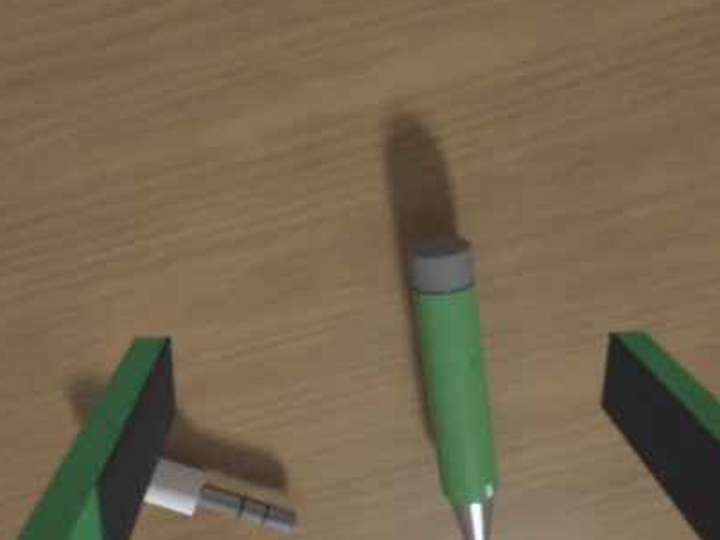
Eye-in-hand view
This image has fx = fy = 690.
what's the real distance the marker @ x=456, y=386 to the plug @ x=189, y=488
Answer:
about 3.2 in
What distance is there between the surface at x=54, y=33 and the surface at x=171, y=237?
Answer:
about 2.4 in
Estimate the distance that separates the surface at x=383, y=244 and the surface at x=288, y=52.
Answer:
about 2.2 in
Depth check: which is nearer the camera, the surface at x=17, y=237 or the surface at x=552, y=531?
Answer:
the surface at x=17, y=237
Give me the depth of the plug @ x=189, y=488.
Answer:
about 7.8 in
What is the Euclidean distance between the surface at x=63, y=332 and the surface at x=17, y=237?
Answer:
about 1.2 in
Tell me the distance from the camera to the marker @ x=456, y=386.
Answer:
about 7.3 in
